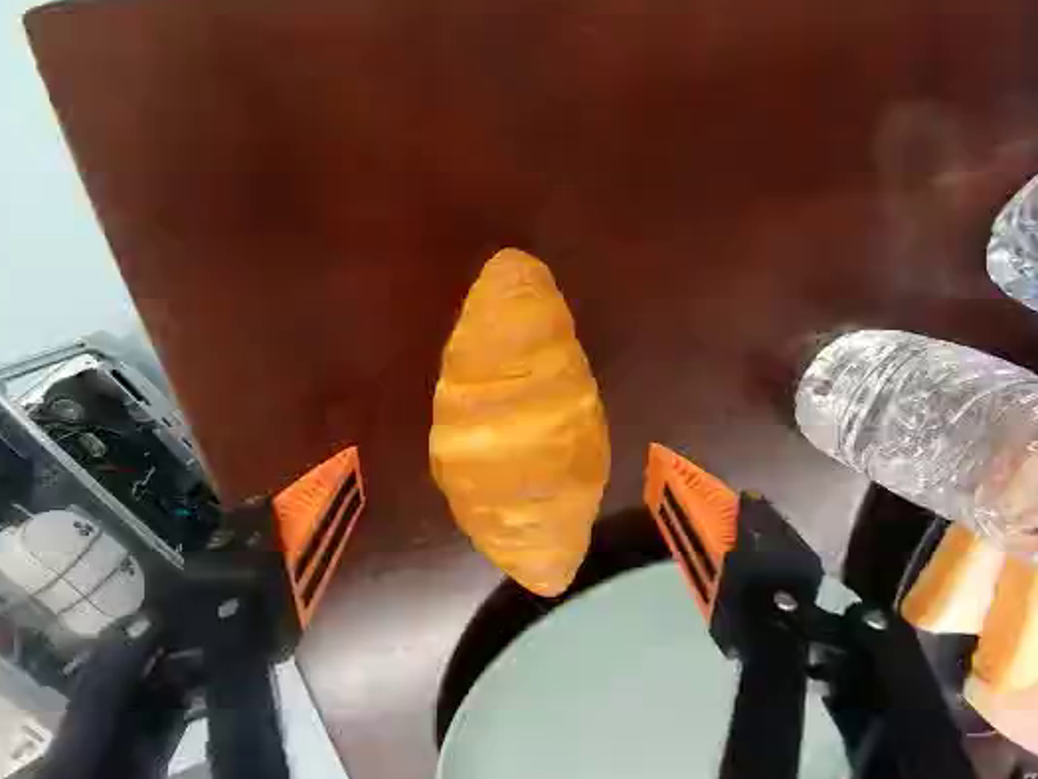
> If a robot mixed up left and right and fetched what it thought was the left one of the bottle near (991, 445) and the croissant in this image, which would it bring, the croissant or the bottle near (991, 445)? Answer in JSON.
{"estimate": "the bottle"}
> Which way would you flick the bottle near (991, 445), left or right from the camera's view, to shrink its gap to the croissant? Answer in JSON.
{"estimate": "left"}
